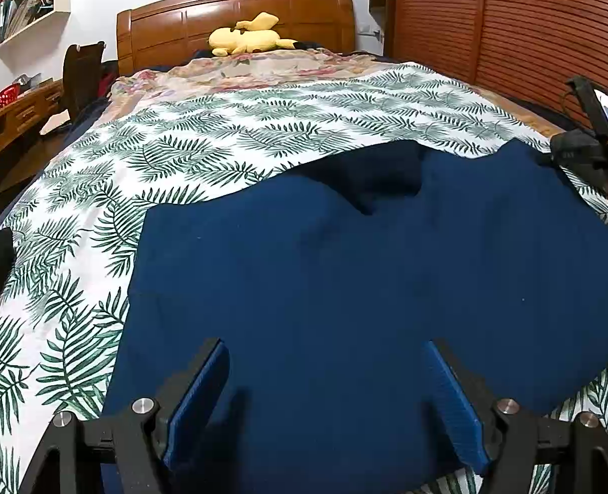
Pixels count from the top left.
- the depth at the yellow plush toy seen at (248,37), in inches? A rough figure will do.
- ~53 inches
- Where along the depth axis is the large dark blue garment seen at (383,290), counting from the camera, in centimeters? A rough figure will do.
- ~20 centimeters
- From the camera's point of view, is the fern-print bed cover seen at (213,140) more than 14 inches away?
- yes
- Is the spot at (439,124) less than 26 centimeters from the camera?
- no
